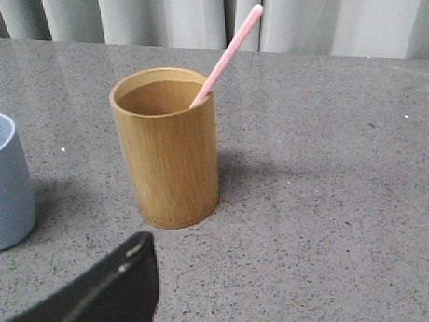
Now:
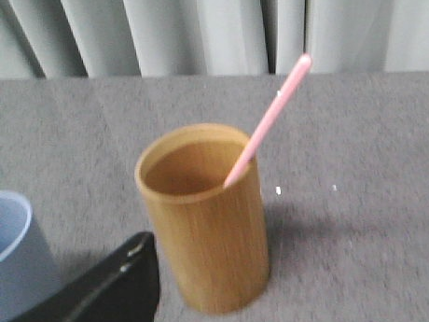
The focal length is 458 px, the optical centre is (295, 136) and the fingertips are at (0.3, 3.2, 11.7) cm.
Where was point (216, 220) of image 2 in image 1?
[178, 137]
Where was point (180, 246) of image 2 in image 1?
[145, 159]
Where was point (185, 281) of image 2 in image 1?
[146, 192]
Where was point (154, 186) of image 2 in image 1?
[125, 108]
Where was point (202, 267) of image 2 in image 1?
[163, 179]
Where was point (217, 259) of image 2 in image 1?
[176, 174]
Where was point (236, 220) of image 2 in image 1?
[194, 140]
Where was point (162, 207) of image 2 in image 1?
[132, 121]
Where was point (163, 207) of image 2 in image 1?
[133, 121]
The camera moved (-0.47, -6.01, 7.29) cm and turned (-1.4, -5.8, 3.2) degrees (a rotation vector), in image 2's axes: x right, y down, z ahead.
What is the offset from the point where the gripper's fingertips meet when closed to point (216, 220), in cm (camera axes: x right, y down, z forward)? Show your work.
Same point in image 1: (178, 137)
Lens distortion: small
With the camera's turn undone = (178, 137) rotated by (1.4, 5.8, -3.2) degrees = (226, 131)
Parallax in y = 131 - 220 = -89 px
Pixels from centre = 131 - 136 = -5 px
Depth = (focal length * move down - pixels from centre * move ahead) / parallax = (458 * (-6.01) - (-5) * 7.29) / (-89) = (-2752.58 - (-36.45)) / (-89) = -2716.13 / (-89) = 30.5 cm
Right of the camera = (x - centre x) * depth / focal length = (216 - 295) * 30.5 / 458 = -5.3 cm
Down from the camera = (y - centre y) * depth / focal length = (220 - 136) * 30.5 / 458 = 5.6 cm
From the fingertips = (right, down, depth) - fingertips = (-5.3, 5.6, 30.5) - (0.3, 3.2, 11.7) = (-5.6, 2.4, 18.8) cm
Between the fingers? no
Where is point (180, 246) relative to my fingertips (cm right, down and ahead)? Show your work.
Same point in image 1: (145, 159)
Lens distortion: small
With the camera's turn undone = (145, 159) rotated by (1.4, 5.8, -3.2) degrees = (196, 154)
Parallax in y = 154 - 246 = -92 px
Pixels from centre = 154 - 136 = 18 px
Depth = (focal length * move down - pixels from centre * move ahead) / parallax = (458 * (-6.01) - 18 * 7.29) / (-92) = (-2752.58 - 131.22) / (-92) = -2883.8 / (-92) = 31.3 cm
Right of the camera = (x - centre x) * depth / focal length = (180 - 295) * 31.3 / 458 = -7.9 cm
Down from the camera = (y - centre y) * depth / focal length = (246 - 136) * 31.3 / 458 = 7.5 cm
From the fingertips = (right, down, depth) - fingertips = (-7.9, 7.5, 31.3) - (0.3, 3.2, 11.7) = (-8.2, 4.3, 19.6) cm
Between the fingers? no
